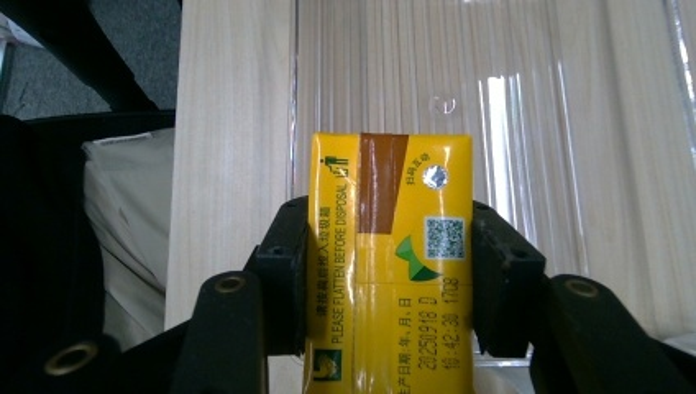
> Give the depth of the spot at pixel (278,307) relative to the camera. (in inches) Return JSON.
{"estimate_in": 2.6}
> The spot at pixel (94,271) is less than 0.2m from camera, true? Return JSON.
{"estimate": false}
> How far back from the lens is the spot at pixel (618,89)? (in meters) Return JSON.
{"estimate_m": 0.218}
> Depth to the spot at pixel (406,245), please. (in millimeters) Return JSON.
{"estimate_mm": 71}
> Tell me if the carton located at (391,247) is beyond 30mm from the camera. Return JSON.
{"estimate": true}
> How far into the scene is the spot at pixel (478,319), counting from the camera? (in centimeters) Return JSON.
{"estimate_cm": 7.1}
